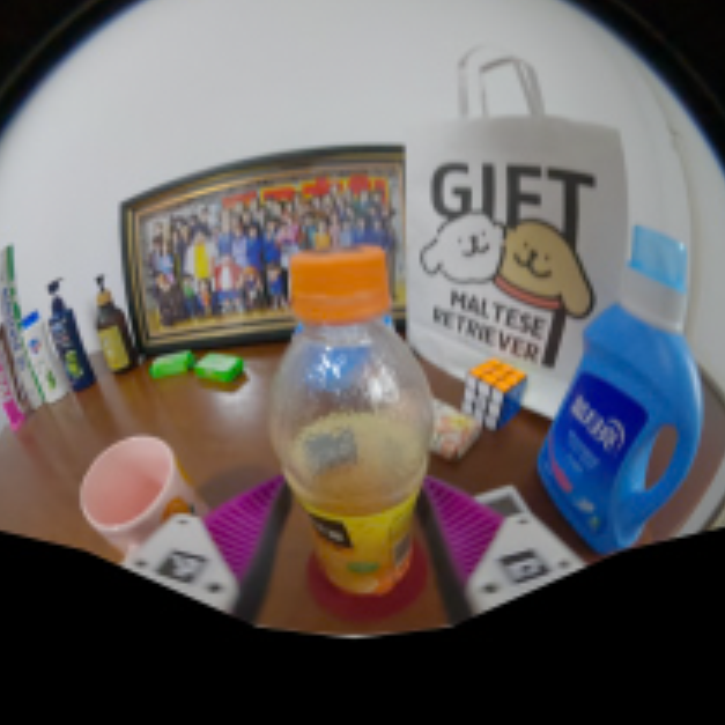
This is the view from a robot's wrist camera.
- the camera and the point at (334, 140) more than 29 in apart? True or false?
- False.
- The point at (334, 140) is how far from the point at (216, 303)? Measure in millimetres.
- About 398 mm, straight-line.
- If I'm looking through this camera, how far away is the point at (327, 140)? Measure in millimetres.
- Looks like 474 mm.
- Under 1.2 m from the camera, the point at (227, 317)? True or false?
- True.
